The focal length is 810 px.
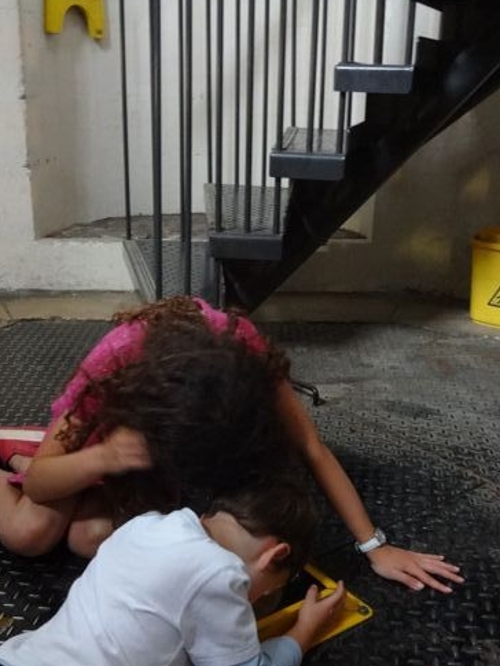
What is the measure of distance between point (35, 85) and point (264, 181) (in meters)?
1.13

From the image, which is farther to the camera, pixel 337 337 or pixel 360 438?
pixel 337 337

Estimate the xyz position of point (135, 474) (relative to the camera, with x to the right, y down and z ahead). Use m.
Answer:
(-0.19, 0.23, 1.32)

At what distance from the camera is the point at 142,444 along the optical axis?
4.12ft

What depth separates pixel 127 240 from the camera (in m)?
3.40

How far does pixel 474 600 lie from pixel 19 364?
1765mm

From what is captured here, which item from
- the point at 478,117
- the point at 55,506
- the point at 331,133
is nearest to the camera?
the point at 55,506

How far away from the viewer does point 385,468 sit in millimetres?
2108

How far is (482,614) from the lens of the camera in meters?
1.55

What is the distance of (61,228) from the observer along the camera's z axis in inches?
155

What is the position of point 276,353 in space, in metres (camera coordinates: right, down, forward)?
(0.05, 0.04, 1.41)

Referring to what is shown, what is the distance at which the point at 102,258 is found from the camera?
3.69 metres

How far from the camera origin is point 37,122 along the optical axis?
143 inches

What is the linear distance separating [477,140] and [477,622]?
2.47m

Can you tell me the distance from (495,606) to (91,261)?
2590 millimetres

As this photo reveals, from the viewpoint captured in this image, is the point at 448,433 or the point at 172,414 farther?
the point at 448,433

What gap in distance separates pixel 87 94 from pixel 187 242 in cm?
190

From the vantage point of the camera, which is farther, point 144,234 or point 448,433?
point 144,234

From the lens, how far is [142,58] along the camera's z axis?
4.07 meters

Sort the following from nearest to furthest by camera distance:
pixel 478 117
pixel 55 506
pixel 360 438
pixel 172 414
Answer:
pixel 172 414 < pixel 55 506 < pixel 360 438 < pixel 478 117

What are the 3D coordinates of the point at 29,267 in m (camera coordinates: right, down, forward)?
(-1.01, -0.30, 3.69)

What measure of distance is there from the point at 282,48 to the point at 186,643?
6.40ft

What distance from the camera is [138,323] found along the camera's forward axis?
4.84ft
